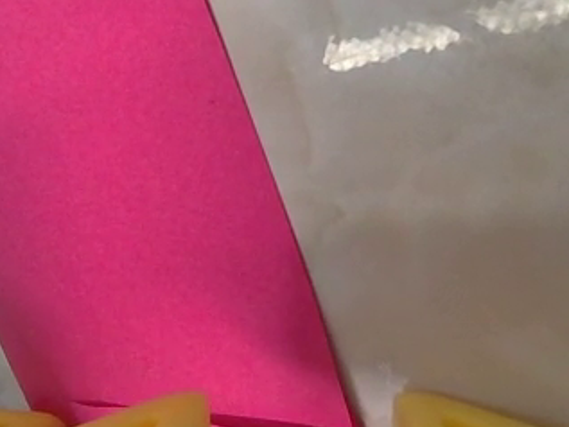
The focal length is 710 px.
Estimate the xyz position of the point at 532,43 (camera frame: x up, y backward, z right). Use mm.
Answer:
(16, -67, 24)

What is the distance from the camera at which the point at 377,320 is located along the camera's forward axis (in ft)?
0.30

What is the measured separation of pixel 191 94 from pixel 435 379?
49mm

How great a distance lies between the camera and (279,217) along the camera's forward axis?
0.10 meters

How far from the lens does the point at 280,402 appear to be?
0.353 ft

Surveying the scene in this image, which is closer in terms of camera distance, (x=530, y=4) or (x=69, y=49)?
(x=530, y=4)

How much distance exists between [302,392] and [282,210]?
1.10 inches

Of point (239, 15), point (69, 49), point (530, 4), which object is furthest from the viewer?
point (69, 49)

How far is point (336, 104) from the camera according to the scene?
8.3 centimetres

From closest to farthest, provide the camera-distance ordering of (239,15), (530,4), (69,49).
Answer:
(530,4) → (239,15) → (69,49)

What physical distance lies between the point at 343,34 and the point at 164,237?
48mm

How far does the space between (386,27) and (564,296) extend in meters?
0.03

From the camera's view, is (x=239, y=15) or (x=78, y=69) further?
(x=78, y=69)

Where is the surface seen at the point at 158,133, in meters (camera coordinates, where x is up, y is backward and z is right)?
(0.012, -0.104, -0.018)

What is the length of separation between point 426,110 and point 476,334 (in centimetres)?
2.7

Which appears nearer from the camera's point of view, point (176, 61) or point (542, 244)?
point (542, 244)

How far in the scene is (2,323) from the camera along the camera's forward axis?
6.19 inches

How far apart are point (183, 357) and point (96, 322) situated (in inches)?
0.90

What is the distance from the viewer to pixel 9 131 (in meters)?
0.13

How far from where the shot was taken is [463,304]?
0.270 ft

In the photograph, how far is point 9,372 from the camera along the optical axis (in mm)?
164

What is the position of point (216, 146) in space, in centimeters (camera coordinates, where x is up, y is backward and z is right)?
(0.9, -9.8, -0.9)

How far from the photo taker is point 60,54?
11.2cm
